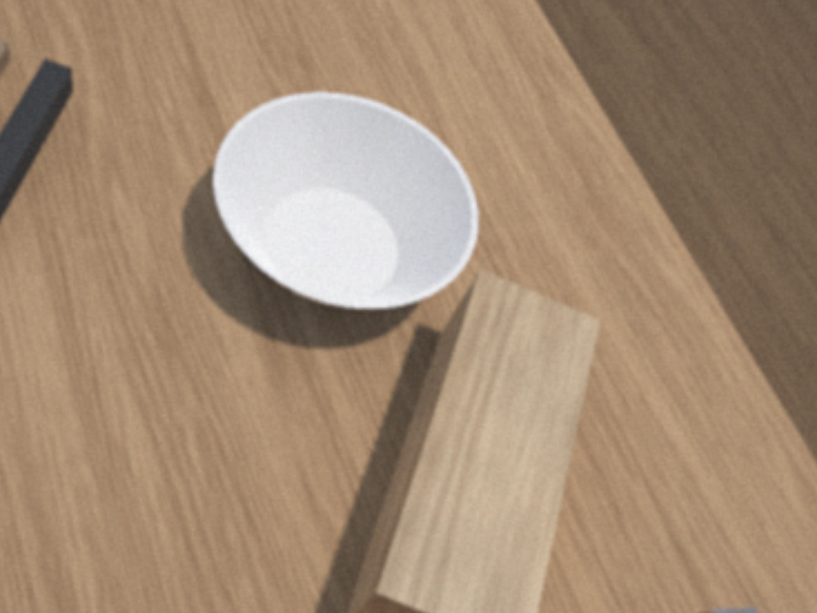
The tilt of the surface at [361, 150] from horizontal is 56 deg.
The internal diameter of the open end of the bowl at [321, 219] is 101 mm.
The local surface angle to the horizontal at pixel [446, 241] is 57 deg.
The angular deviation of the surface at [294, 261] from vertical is 90 deg.
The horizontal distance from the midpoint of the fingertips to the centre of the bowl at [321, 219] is 225 mm.
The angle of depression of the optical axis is 53 deg.
